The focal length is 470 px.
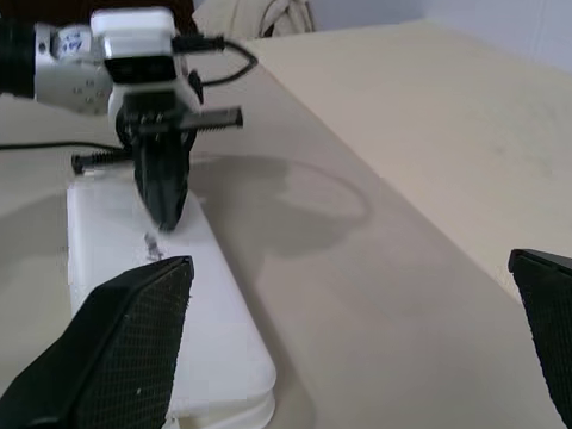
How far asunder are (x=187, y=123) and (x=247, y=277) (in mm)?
108

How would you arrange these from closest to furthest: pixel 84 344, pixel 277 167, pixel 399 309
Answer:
pixel 84 344, pixel 399 309, pixel 277 167

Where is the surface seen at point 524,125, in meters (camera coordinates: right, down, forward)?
(0.260, -0.097, 0.498)

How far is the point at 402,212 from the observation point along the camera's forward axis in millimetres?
372

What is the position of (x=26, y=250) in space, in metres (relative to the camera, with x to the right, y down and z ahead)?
(-0.187, 0.026, 0.350)

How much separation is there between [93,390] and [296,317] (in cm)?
22.6

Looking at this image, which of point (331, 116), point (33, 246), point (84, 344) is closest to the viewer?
point (84, 344)

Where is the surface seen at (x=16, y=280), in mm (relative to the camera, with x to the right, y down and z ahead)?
(-182, 45, 326)

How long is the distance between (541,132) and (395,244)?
0.264 metres

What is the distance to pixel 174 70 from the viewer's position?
30.8cm

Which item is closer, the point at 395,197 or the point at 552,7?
the point at 395,197

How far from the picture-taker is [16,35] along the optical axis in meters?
0.347

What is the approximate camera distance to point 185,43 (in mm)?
303

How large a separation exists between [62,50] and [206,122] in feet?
0.411

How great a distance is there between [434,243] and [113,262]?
8.63 inches

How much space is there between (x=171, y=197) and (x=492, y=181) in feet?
0.902

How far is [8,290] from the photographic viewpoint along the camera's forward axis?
0.320 m

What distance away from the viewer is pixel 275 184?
0.412 metres

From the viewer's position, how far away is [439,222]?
0.359 m

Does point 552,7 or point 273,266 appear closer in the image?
point 273,266

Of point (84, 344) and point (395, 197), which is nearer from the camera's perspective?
point (84, 344)

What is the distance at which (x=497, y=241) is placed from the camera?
0.337m

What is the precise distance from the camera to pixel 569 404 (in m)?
0.075
